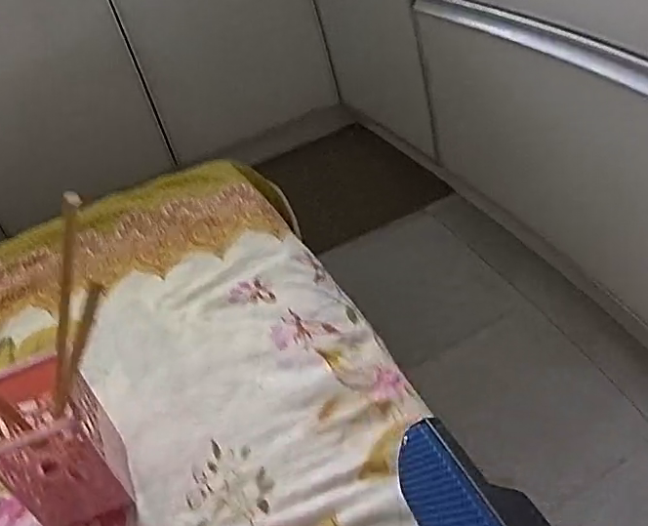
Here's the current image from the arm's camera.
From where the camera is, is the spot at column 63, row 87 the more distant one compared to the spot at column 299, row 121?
No.
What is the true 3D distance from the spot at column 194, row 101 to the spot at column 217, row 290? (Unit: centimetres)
Approx. 77.0 centimetres.
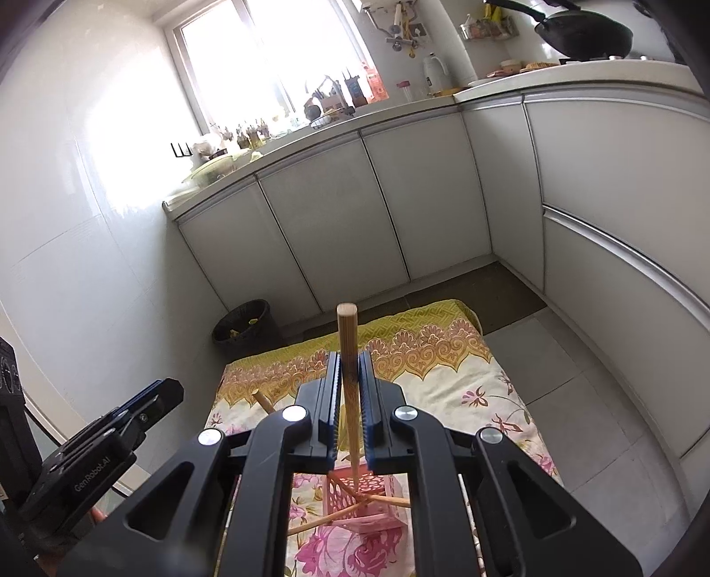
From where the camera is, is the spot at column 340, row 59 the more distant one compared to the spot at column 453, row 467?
Yes.
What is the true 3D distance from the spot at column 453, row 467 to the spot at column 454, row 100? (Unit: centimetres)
Approx. 109.2 centimetres.
